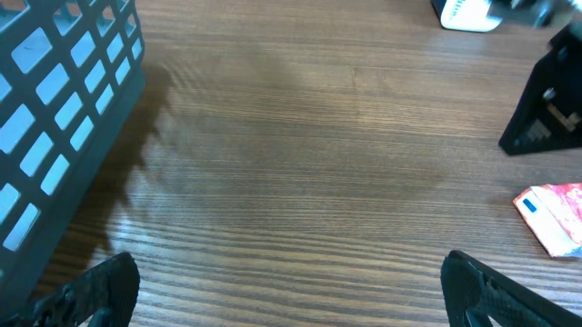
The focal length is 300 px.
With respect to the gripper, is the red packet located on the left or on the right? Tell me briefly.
Confirmed: right.
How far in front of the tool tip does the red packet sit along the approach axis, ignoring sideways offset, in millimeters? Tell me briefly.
122 mm.
